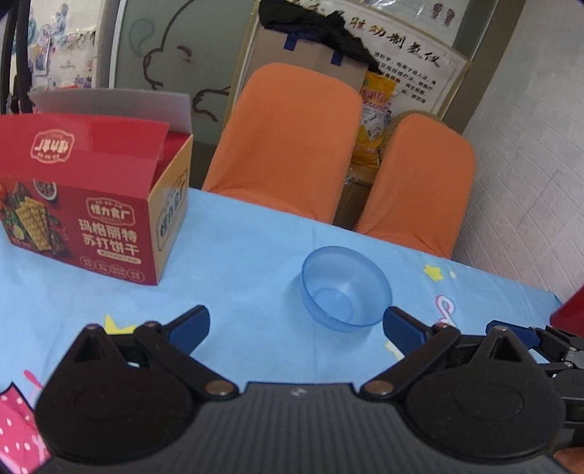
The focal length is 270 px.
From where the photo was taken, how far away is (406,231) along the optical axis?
864mm

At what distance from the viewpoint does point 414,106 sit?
3.448ft

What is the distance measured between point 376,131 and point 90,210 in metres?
1.073

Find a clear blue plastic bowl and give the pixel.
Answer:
(346, 289)

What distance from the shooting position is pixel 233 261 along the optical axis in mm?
293

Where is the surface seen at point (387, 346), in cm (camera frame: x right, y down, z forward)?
(9.4, 11.4, 27.4)

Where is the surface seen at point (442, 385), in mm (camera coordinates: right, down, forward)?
(36, 36, 55)

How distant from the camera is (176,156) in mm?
219

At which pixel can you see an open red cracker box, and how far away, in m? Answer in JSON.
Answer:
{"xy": [92, 205], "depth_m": 0.165}

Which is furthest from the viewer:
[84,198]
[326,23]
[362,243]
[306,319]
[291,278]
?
[326,23]

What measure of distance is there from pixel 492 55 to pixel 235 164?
1.235 metres

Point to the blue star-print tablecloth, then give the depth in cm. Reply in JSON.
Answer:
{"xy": [237, 265], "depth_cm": 29.0}

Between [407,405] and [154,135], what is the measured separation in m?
0.212

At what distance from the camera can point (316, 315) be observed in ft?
0.810

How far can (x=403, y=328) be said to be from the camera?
11.6cm

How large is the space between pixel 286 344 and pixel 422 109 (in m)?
1.220

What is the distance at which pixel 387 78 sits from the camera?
0.956 meters

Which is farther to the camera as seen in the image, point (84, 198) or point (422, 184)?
point (422, 184)

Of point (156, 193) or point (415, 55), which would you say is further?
point (415, 55)

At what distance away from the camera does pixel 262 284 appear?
284mm
